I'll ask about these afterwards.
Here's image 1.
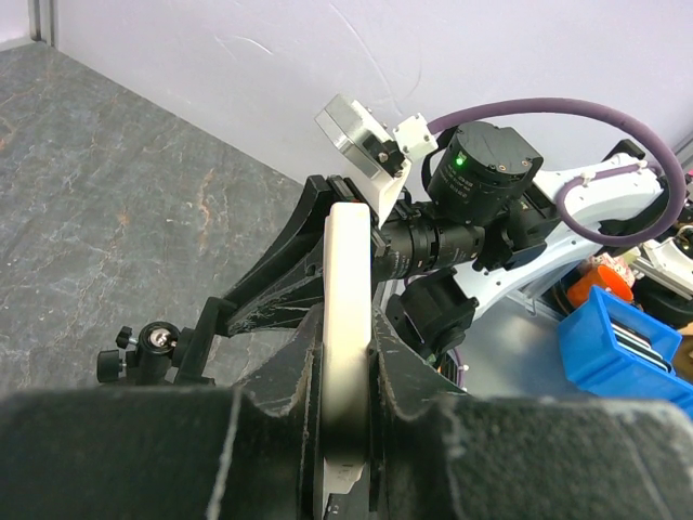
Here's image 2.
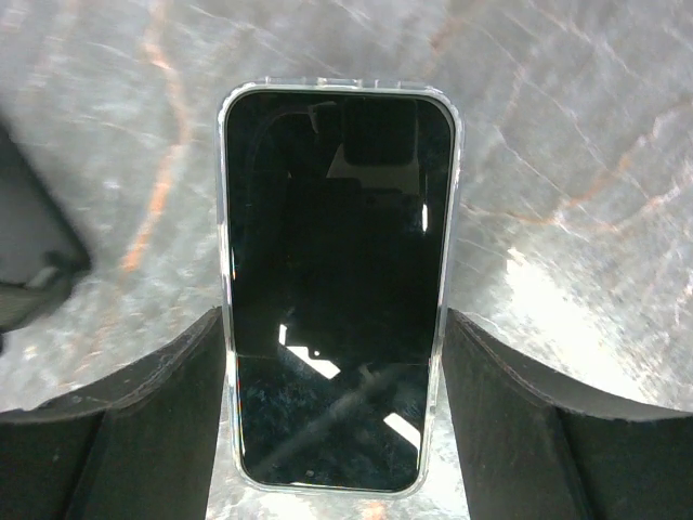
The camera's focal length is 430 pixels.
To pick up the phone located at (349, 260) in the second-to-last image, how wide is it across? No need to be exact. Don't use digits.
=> One centimetre
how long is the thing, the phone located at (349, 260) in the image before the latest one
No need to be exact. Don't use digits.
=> Eight centimetres
